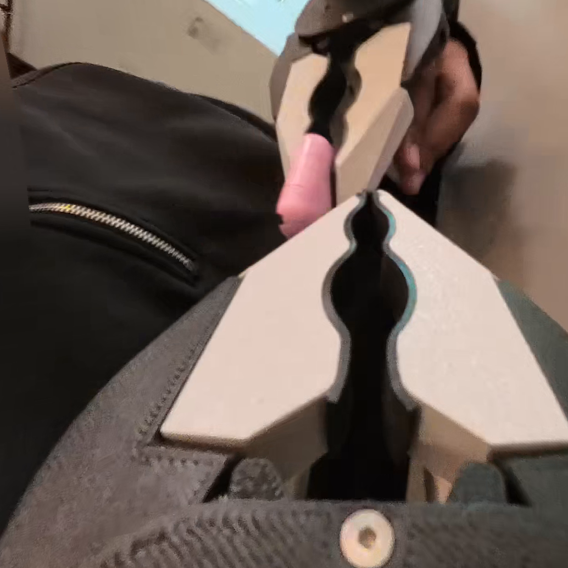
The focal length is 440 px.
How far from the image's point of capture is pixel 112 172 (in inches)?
11.23

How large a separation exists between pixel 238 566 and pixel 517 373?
49mm

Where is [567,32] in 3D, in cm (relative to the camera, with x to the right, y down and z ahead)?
(18.5, -16.5, 24.3)

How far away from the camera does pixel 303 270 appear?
0.098 metres

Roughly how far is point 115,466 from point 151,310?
0.182m

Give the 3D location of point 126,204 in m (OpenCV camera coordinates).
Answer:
(-0.085, -0.047, 0.269)

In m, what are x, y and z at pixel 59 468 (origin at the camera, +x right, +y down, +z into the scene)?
(-0.029, 0.024, 0.071)

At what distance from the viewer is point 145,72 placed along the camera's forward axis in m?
4.053

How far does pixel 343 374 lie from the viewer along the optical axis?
2.97 inches

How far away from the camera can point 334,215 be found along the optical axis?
0.378ft

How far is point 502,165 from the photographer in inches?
9.54

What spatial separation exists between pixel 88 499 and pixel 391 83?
0.166 m

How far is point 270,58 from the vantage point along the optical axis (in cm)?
390.2

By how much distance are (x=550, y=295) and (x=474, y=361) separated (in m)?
0.123

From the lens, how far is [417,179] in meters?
0.203

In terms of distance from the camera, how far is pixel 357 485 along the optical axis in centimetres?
20.9
